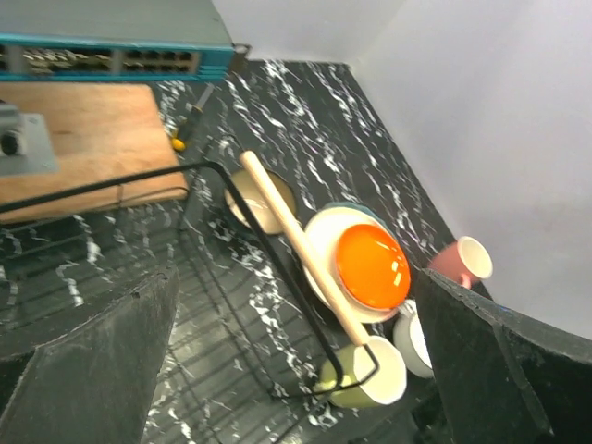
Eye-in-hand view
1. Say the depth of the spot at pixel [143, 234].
Approximately 57.1 cm.
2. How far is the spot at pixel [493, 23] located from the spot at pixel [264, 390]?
Approximately 79.5 cm.
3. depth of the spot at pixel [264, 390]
Approximately 54.2 cm.
